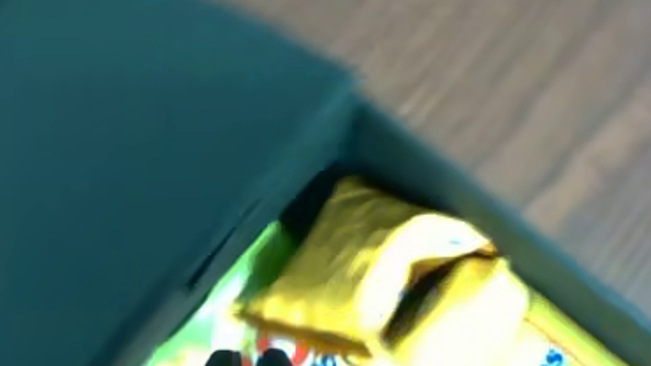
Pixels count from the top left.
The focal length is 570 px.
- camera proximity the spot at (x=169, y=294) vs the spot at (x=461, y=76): spot at (x=169, y=294)
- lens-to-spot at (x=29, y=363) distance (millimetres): 151
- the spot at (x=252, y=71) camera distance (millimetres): 176
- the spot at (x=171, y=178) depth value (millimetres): 165
